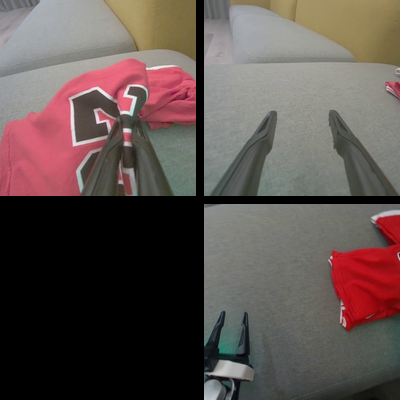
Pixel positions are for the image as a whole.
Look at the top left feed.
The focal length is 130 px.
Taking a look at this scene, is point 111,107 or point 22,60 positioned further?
point 22,60

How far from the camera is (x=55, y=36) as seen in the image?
57.8 centimetres

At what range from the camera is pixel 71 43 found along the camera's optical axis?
534 mm

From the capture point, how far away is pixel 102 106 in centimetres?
10.9

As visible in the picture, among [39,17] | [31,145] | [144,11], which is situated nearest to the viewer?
[31,145]

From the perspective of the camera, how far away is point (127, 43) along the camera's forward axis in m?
0.531

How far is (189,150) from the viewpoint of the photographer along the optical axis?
15.8cm

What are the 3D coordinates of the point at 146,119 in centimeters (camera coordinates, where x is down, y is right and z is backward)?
(2.9, 6.4, -17.2)

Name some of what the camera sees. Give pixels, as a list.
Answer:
- garment [55,131]

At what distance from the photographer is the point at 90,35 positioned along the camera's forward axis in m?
0.547

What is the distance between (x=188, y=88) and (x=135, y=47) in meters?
0.421

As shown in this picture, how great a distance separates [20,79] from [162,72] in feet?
1.063

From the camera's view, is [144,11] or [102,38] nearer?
[144,11]

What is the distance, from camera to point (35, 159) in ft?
0.464

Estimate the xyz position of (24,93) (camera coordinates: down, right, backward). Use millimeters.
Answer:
(-9, -145, -305)

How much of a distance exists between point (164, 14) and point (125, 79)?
16.85 inches

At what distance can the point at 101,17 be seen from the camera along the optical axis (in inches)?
26.88

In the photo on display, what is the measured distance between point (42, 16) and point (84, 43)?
422 millimetres
